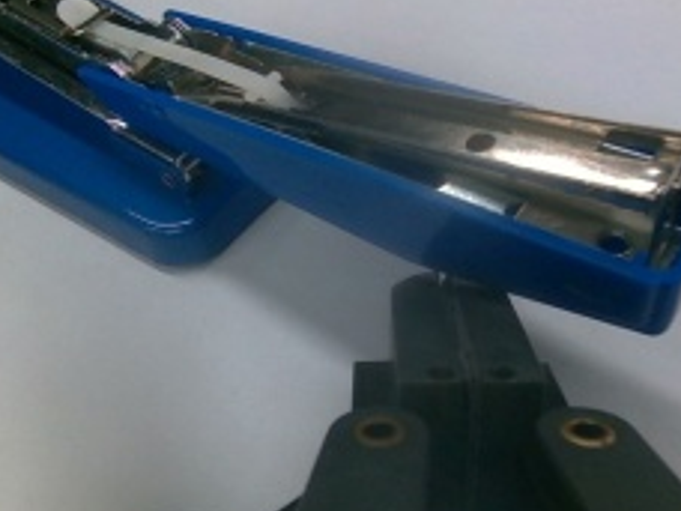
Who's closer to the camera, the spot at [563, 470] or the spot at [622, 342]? the spot at [563, 470]
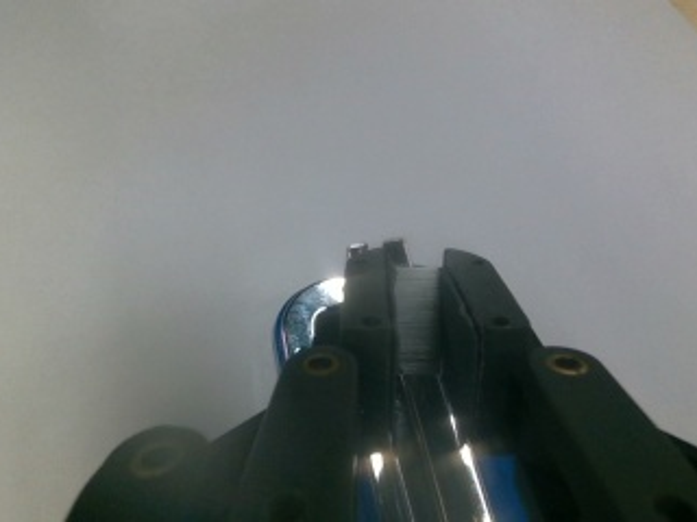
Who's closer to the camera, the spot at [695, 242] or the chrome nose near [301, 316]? the chrome nose near [301, 316]
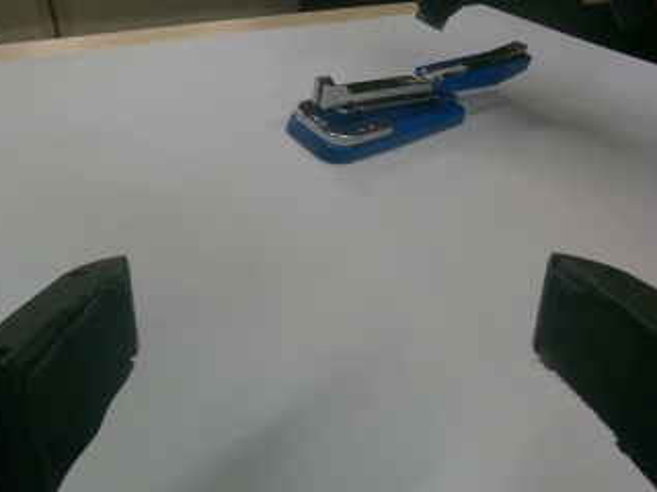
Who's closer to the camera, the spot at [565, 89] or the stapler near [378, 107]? the stapler near [378, 107]
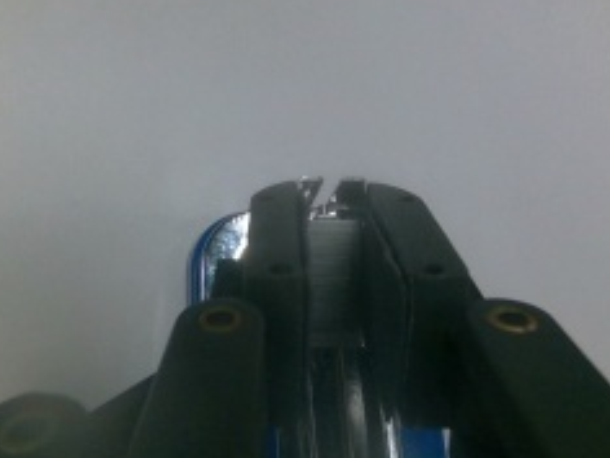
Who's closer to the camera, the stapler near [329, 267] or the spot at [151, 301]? the stapler near [329, 267]
